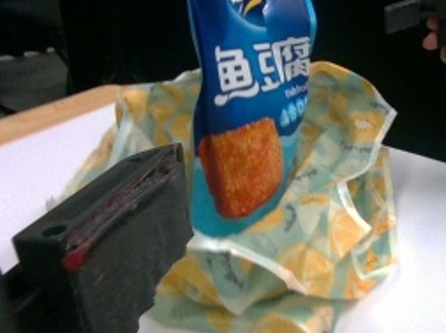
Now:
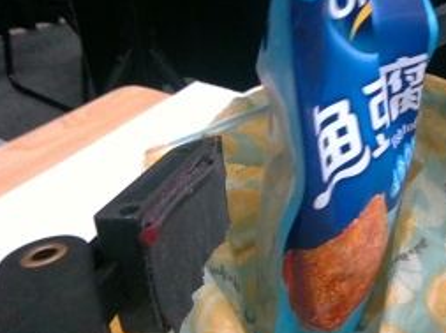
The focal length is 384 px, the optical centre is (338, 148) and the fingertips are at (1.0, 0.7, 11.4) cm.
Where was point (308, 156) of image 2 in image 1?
[206, 69]
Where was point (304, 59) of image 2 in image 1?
[205, 14]
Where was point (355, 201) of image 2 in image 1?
[247, 113]
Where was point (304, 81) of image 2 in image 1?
[206, 29]
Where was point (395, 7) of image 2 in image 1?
[285, 6]
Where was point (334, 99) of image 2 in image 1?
[231, 46]
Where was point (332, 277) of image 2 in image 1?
[234, 165]
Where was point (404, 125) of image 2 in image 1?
[297, 86]
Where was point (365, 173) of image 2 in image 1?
[256, 98]
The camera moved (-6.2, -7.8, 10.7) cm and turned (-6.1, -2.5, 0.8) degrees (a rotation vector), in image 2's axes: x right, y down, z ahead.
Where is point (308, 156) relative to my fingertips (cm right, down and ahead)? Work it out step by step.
In image 1: (206, 69)
Lens distortion: small
Corrected for the turn = (206, 69) rotated by (6.1, 2.5, -0.8) degrees = (220, 29)
Parallax in y = 29 − 156 = -127 px
Pixels from centre = 29 − 148 = -119 px
Depth = (focal length × move down − pixels from centre × move ahead) / parallax = (384 × (-7.8) − (-119) × 10.7) / (-127) = (-2995.2 − (-1273.3)) / (-127) = -1721.9 / (-127) = 13.6 cm
Right of the camera = (x − centre x) × depth / focal length = (308 − 338) × 13.6 / 384 = -1.1 cm
Down from the camera = (y − centre y) × depth / focal length = (156 − 148) × 13.6 / 384 = 0.3 cm
From the fingertips = (right, down, depth) − fingertips = (-1.1, 0.3, 13.6) − (1.0, 0.7, 11.4) = (-2.1, -0.4, 2.2) cm
Between the fingers? no
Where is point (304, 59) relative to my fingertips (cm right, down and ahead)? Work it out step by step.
In image 1: (205, 14)
Lens distortion: small
Corrected for the turn = (205, 14) rotated by (6.1, 2.5, -0.8) degrees = (216, -30)
Parallax in y = -30 − 59 = -89 px
Pixels from centre = -30 − 148 = -178 px
Depth = (focal length × move down − pixels from centre × move ahead) / parallax = (384 × (-7.8) − (-178) × 10.7) / (-89) = (-2995.2 − (-1904.6)) / (-89) = -1090.6 / (-89) = 12.3 cm
Right of the camera = (x − centre x) × depth / focal length = (304 − 338) × 12.3 / 384 = -1.1 cm
Down from the camera = (y − centre y) × depth / focal length = (59 − 148) × 12.3 / 384 = -2.9 cm
From the fingertips = (right, down, depth) − fingertips = (-1.1, -2.9, 12.3) − (1.0, 0.7, 11.4) = (-2.1, -3.6, 0.9) cm
Between the fingers? no
